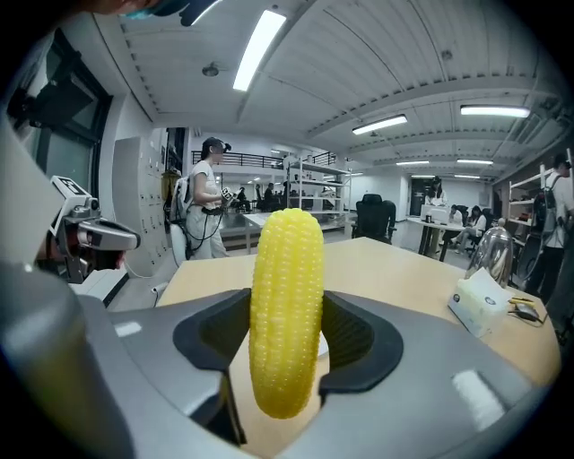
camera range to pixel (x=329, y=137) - 3.49 m
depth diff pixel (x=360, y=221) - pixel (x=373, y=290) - 1.72 m
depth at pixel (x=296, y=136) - 3.26 m
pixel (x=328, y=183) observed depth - 3.44 m
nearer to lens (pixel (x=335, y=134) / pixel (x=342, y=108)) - Pixel (x=342, y=108)
